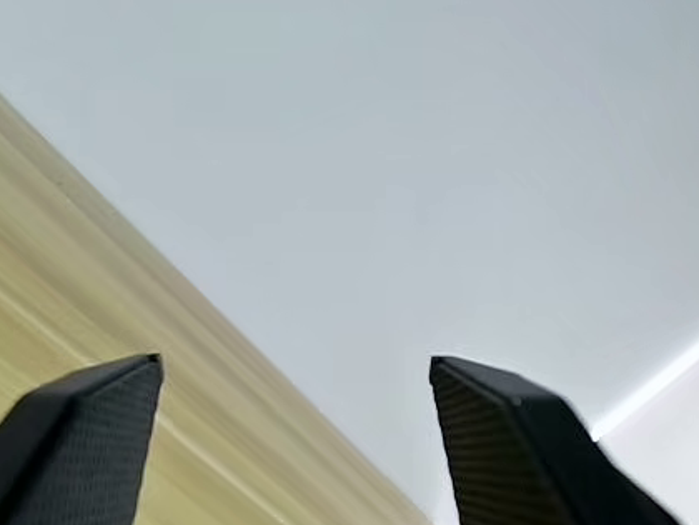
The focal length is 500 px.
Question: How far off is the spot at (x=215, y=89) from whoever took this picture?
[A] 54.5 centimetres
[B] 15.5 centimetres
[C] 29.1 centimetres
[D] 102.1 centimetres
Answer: A

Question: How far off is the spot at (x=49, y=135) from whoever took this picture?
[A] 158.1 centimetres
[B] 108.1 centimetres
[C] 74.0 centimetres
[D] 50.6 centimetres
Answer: D

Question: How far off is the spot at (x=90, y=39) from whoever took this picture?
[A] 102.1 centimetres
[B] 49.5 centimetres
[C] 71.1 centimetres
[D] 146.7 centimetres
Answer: B

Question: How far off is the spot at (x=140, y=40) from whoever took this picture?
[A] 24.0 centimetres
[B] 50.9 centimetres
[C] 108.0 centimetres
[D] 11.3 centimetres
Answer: B

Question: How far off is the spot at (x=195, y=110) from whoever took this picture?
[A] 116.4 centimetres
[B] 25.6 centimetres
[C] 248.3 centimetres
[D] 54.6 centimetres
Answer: D

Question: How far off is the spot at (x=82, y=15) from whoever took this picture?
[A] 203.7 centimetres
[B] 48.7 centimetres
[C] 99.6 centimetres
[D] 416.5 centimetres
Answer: B

